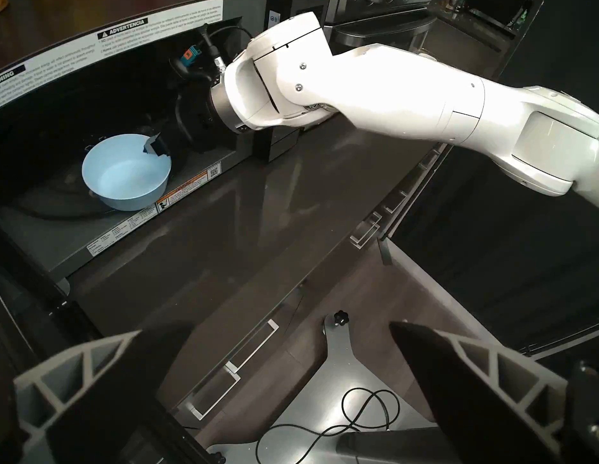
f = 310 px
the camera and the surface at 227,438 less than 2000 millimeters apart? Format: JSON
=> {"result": true}
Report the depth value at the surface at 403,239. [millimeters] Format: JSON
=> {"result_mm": 1511}
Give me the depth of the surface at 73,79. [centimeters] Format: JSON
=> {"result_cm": 54.7}
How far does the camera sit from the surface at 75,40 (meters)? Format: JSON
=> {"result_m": 0.233}
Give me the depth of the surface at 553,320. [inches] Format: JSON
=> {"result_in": 43.5}
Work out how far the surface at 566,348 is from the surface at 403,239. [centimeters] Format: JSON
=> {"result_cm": 83.1}
